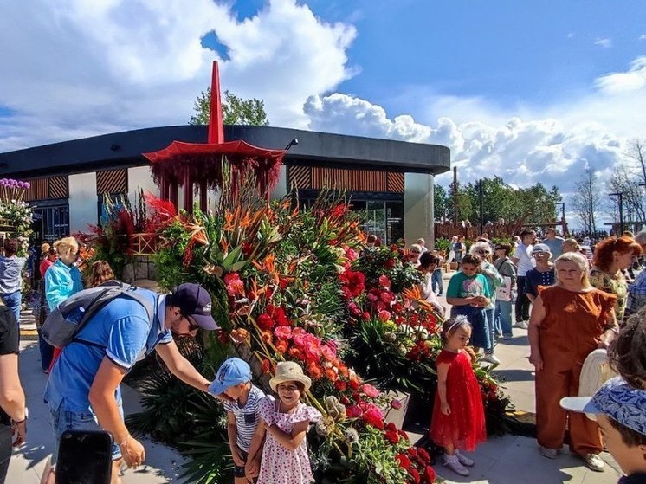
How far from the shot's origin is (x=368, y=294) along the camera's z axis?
460 centimetres

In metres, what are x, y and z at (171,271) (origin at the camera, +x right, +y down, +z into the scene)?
(-1.37, 0.27, 3.93)

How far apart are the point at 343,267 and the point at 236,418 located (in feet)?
7.53

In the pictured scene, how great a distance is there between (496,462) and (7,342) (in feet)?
11.5

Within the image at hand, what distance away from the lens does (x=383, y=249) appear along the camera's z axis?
5.14 meters

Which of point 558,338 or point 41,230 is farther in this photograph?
point 41,230

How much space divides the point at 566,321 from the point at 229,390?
2614 mm

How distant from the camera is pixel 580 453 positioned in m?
3.50

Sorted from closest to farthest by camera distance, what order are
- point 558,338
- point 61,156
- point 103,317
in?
1. point 103,317
2. point 558,338
3. point 61,156

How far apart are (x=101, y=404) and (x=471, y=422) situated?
105 inches

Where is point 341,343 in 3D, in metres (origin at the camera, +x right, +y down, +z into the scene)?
(0.17, 0.91, 3.89)

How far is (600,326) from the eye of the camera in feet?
11.1

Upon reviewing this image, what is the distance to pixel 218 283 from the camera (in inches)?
150

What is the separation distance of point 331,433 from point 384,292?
2.01 metres

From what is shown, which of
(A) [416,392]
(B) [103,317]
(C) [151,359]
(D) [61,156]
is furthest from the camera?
(D) [61,156]

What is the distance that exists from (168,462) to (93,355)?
178 centimetres

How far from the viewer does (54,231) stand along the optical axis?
17625mm

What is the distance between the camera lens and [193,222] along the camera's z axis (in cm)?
421

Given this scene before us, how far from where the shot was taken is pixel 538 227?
2925 centimetres

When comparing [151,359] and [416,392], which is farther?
[151,359]

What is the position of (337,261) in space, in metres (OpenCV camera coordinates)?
(0.15, 0.20, 4.61)

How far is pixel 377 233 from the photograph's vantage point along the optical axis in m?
18.0

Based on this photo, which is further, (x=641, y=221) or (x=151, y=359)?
(x=641, y=221)
